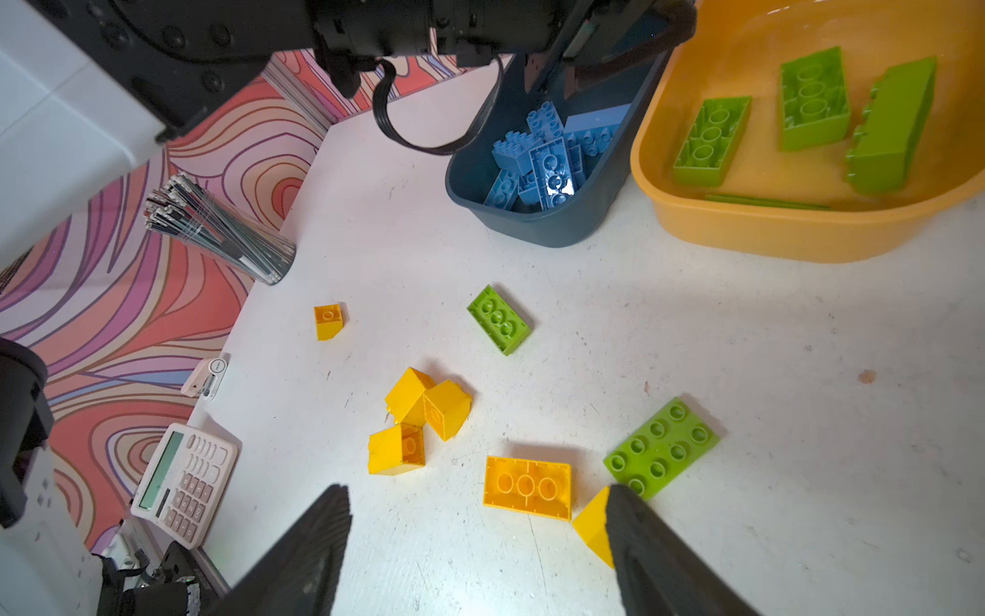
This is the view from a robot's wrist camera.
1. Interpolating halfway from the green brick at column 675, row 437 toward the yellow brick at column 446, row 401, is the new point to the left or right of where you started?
left
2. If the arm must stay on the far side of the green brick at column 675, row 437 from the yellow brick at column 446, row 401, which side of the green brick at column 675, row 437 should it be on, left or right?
right
